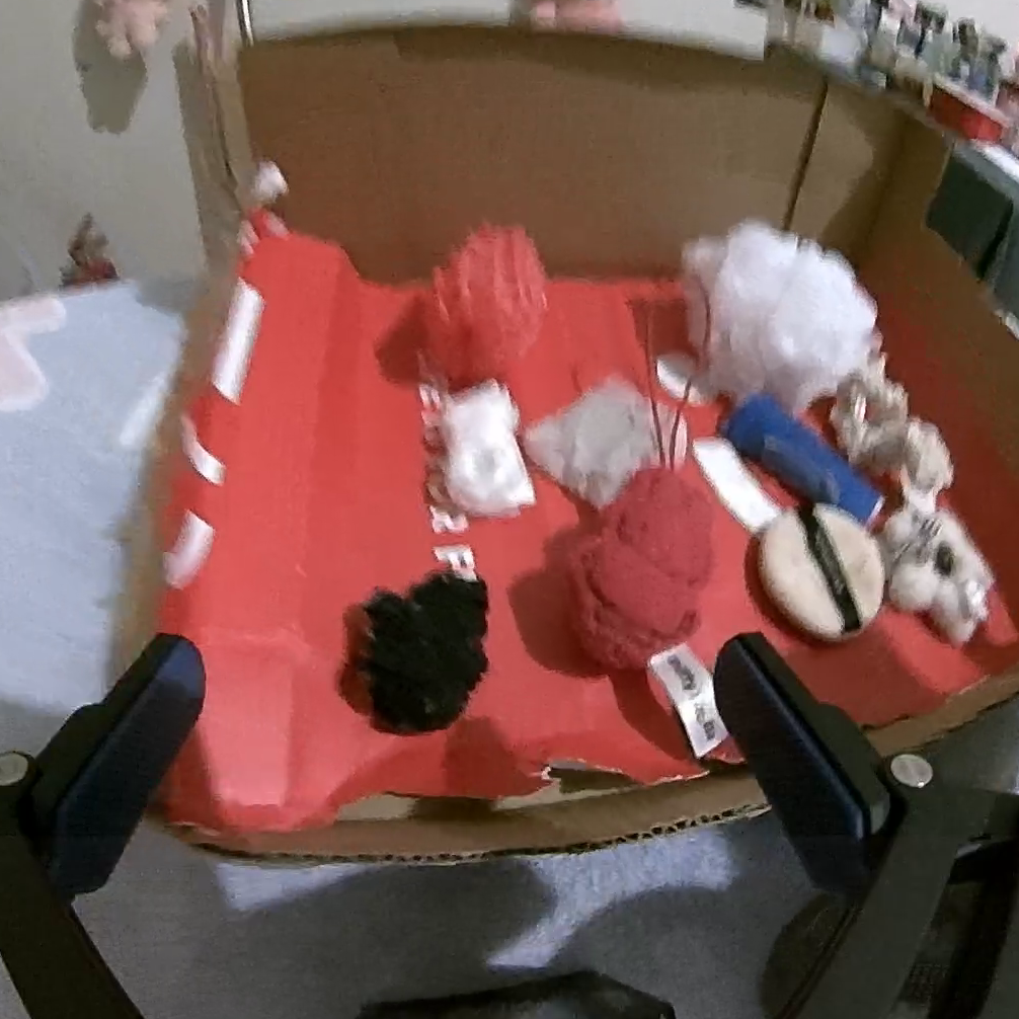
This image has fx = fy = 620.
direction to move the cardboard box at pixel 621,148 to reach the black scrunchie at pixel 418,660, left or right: left
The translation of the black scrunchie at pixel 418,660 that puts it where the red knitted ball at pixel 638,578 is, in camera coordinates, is 2.4 inches to the right, 0.7 inches up and 0.5 inches forward.
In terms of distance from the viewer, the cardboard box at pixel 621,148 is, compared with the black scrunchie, farther.
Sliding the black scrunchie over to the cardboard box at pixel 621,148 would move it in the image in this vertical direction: up.
